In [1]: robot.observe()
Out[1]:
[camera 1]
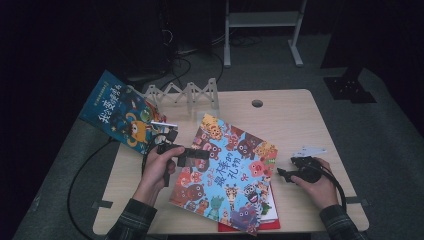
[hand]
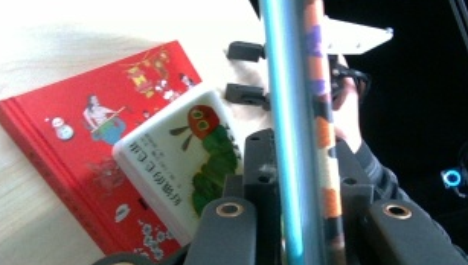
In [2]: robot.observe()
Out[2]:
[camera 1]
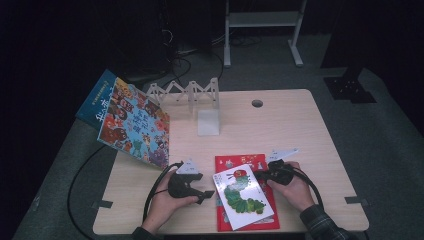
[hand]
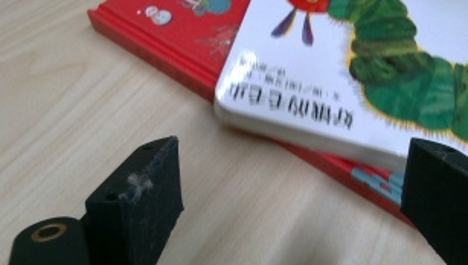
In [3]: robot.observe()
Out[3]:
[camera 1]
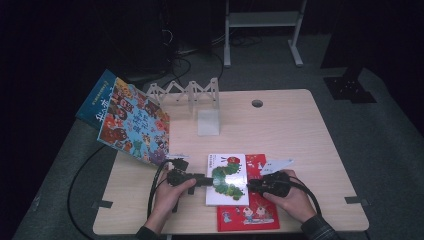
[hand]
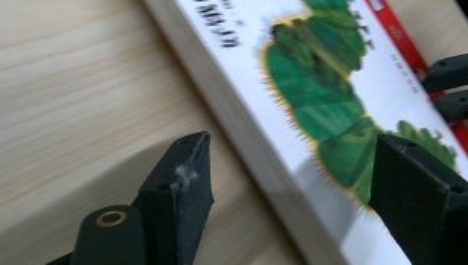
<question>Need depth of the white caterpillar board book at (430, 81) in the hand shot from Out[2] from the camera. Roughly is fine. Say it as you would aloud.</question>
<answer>Fourteen centimetres</answer>
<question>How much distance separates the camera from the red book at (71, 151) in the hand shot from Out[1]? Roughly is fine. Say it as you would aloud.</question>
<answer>Twenty centimetres</answer>
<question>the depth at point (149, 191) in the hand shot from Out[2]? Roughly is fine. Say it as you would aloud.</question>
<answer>Seven centimetres</answer>
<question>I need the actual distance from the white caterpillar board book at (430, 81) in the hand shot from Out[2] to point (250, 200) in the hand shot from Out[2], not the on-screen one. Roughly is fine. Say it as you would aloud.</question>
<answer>Nine centimetres</answer>
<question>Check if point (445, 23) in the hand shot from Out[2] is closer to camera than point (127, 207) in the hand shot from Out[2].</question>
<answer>No</answer>
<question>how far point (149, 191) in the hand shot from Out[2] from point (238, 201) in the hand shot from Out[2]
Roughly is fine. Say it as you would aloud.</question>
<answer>Six centimetres</answer>
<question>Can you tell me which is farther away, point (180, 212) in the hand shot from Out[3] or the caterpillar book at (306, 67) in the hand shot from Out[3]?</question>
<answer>The caterpillar book at (306, 67) in the hand shot from Out[3]</answer>
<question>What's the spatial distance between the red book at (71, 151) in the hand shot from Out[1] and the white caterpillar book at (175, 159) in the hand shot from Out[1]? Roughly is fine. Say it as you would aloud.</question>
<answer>Seven centimetres</answer>
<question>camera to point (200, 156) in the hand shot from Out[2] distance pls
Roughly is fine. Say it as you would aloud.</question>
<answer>Fourteen centimetres</answer>
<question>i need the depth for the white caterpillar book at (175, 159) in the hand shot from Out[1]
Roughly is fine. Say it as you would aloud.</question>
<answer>Twenty-four centimetres</answer>
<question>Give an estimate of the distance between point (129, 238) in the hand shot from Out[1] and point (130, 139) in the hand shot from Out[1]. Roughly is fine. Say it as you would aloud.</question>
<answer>Six centimetres</answer>
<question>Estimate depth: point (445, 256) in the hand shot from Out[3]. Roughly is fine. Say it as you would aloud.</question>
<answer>Seven centimetres</answer>
